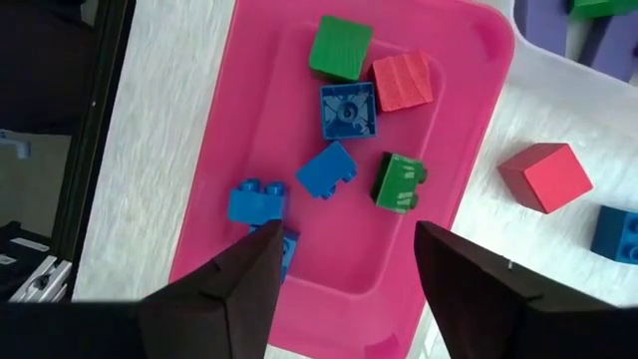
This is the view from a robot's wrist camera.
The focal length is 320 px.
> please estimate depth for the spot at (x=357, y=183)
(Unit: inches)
Roughly 8.8 inches.
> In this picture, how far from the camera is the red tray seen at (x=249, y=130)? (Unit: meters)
It's 0.215 meters away.
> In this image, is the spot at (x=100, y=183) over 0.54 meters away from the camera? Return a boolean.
False
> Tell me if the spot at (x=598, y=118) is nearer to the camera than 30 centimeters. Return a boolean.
True
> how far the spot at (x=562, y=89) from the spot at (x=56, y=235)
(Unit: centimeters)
approx 37.3 centimeters
